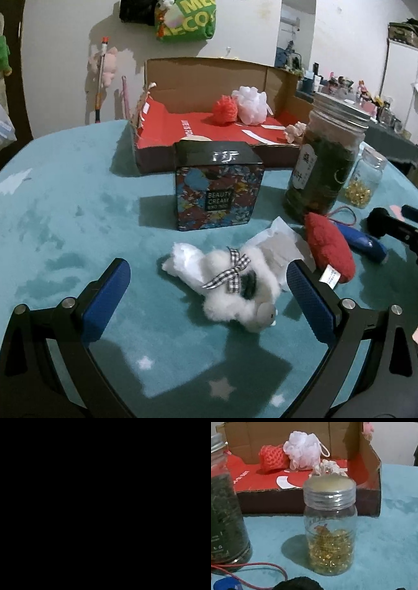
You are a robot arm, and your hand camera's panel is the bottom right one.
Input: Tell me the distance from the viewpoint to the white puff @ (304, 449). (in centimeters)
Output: Approx. 37.4 centimeters
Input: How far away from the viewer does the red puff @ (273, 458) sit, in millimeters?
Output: Approx. 375 millimeters
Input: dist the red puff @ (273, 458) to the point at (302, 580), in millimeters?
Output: Approx. 303 millimeters
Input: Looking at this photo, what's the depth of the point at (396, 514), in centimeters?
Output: Approx. 23.8 centimeters
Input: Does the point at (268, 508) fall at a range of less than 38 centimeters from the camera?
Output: Yes
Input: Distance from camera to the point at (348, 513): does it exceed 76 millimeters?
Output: Yes
